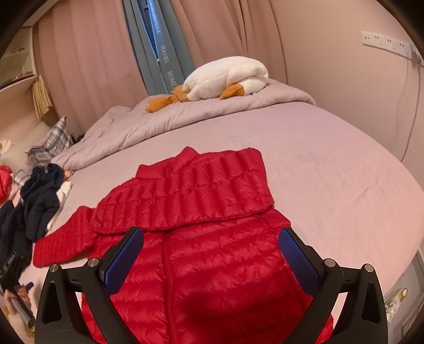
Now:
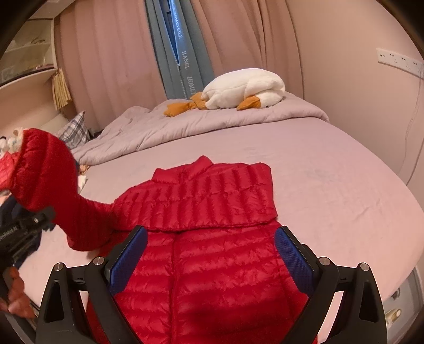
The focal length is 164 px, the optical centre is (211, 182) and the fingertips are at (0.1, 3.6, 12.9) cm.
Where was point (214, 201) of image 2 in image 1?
[203, 193]
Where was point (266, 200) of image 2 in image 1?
[261, 187]
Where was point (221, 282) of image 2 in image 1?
[221, 282]
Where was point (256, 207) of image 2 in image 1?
[249, 195]
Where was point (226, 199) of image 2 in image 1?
[215, 189]
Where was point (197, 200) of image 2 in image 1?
[184, 194]
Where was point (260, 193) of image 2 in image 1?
[253, 180]
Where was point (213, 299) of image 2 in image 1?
[214, 303]
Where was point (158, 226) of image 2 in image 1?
[145, 226]
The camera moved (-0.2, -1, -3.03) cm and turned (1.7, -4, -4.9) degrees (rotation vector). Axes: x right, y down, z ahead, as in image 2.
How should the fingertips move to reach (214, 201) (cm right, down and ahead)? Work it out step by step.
Match in image 1: (203, 193)
Lens distortion: small
Corrected for the turn = (203, 193) rotated by (-1.7, 4, 4.9) degrees = (213, 198)
Parallax in y = 198 − 201 = -3 px, too small to triangulate
Depth by eye ≈ 33.5 cm
Right of the camera = (x − centre x) × depth / focal length = (214 − 211) × 33.5 / 164 = 0.6 cm
Down from the camera = (y − centre y) × depth / focal length = (201 − 182) × 33.5 / 164 = 3.9 cm
Offset = (right, down, depth) − fingertips = (0.6, 3.9, 33.5) − (0.1, 3.6, 12.9) = (0.5, 0.3, 20.6) cm
Between the fingers? no
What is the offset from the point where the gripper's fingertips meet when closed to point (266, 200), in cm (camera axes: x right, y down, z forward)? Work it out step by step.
Match in image 1: (261, 187)
Lens distortion: small
Corrected for the turn = (261, 187) rotated by (-1.7, 4, 4.9) degrees = (273, 197)
Parallax in x = 273 − 266 = 7 px, too small to triangulate
Depth by eye ≈ 30.3 cm
Right of the camera ≈ 10.8 cm
Down from the camera ≈ 3.6 cm
Offset = (right, down, depth) − fingertips = (10.8, 3.6, 30.3) − (0.1, 3.6, 12.9) = (10.7, 0.0, 17.4) cm
Between the fingers? no
